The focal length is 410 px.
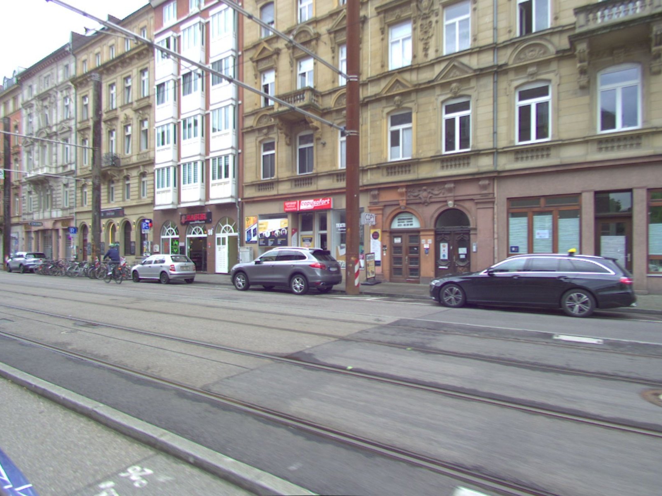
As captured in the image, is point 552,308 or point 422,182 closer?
point 552,308

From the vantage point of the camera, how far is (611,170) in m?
13.9

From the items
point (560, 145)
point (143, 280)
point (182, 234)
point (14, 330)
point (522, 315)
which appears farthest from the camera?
point (182, 234)

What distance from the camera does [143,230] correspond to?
24694 millimetres

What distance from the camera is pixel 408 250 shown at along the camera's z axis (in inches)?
705

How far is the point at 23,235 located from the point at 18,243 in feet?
5.02

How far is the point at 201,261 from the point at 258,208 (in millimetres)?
7834

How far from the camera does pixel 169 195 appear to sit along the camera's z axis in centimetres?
2662

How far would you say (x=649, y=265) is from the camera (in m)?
13.3

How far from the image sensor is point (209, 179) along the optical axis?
25.1 meters

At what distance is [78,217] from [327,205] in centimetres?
2590

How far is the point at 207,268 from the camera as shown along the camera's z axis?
82.1 ft

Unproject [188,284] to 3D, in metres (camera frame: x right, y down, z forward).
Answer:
(-7.29, 1.84, 20.82)

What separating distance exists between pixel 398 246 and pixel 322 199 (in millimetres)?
4585

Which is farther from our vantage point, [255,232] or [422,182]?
[255,232]

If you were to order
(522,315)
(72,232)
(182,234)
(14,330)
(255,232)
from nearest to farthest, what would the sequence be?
(14,330), (522,315), (255,232), (182,234), (72,232)

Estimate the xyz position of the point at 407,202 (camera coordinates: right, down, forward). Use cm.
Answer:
(323, -187, 1768)

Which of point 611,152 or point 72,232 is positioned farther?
point 72,232

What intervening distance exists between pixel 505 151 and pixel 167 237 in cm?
2160

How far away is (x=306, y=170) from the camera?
73.5ft

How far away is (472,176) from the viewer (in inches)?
630

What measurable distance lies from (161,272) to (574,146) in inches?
710

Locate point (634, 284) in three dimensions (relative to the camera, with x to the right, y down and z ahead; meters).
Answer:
(6.67, 0.78, 9.31)
